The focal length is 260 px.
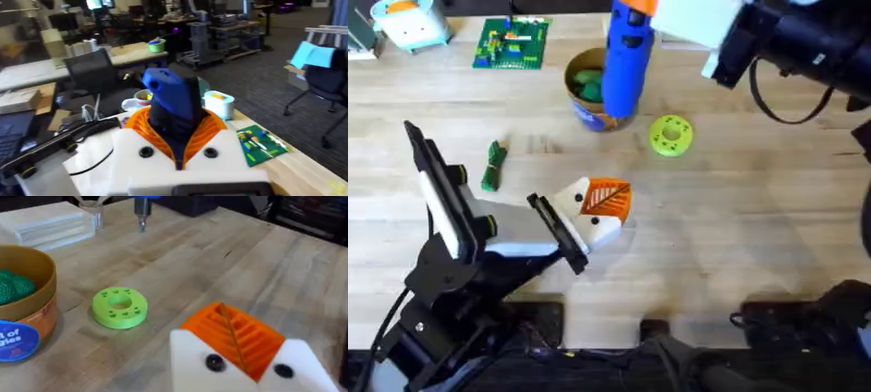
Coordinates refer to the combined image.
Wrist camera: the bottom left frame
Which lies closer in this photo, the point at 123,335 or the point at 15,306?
the point at 15,306

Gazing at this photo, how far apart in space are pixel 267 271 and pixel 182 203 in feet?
1.245

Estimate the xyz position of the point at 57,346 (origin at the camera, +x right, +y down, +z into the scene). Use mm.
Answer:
(-159, 72, 349)

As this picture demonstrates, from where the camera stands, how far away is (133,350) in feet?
1.199

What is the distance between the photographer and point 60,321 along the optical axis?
1.277ft

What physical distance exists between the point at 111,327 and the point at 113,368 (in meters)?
0.074

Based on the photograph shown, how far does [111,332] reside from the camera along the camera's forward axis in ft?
1.270

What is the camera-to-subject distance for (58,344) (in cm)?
35.2

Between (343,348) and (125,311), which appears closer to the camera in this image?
(125,311)

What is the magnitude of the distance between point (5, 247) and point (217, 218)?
68.0 cm

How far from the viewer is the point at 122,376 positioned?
1.077ft

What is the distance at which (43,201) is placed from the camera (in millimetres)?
2802

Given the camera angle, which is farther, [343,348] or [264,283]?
[264,283]

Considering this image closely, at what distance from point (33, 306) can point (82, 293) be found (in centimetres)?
17.2

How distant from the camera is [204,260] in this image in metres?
0.619

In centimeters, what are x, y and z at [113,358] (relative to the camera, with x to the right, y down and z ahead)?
(-8.1, 8.7, 34.8)

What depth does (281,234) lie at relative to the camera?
844mm
